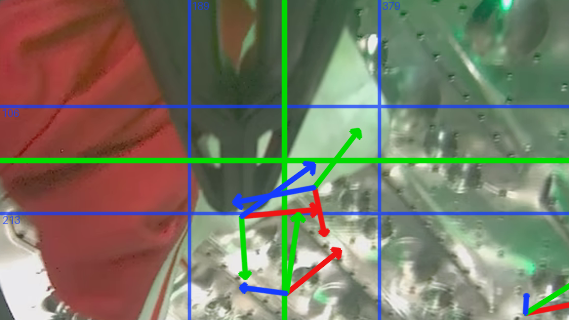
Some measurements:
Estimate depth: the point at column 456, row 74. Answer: Maybe 21.5 centimetres.
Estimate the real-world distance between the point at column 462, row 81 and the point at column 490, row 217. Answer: I get 6.0 centimetres.
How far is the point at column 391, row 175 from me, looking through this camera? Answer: I'd say 22.9 centimetres.
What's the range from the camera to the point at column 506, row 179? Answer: About 22.4 centimetres from the camera.
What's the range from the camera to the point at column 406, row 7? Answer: Somewhere near 21.0 centimetres.
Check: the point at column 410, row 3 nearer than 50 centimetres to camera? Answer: yes
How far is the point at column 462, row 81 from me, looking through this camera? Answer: The depth is 21.6 centimetres.
